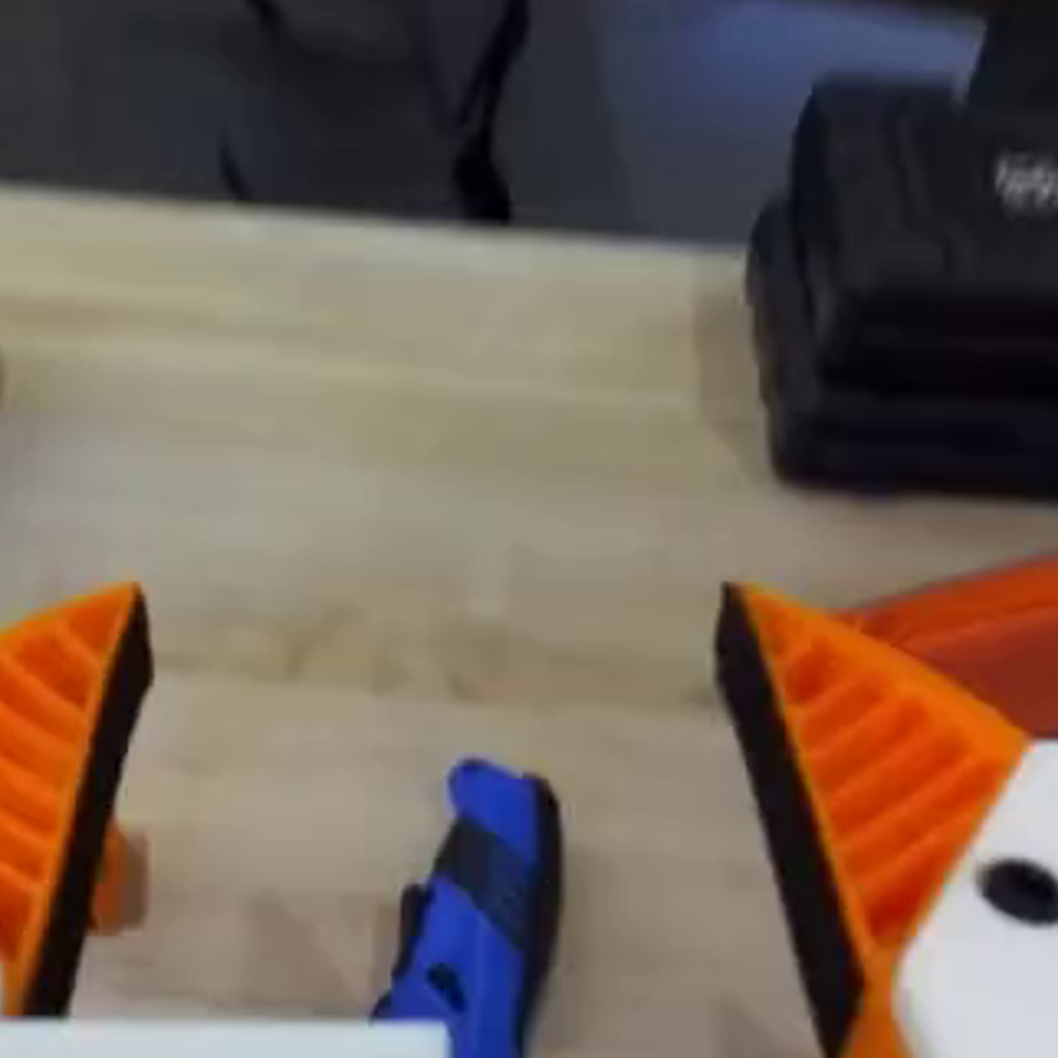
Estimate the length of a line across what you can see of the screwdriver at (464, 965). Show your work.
Physical span ≈ 5.0 cm
Edge pixels: (397, 952), (543, 980)
Span in pixels = √((543 − 397)² + (980 − 952)²) = 149 px
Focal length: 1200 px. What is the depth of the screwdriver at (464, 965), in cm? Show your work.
Distance = focal length × physical span / span in pixels = 1200 × 5.0 / 149 = 40.3 cm
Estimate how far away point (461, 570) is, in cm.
54.4
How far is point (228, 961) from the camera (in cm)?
43.9
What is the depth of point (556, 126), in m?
1.513
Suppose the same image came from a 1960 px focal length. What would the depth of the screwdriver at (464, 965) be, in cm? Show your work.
Distance = focal length × physical span / span in pixels = 1960 × 5.0 / 149 = 65.8 cm
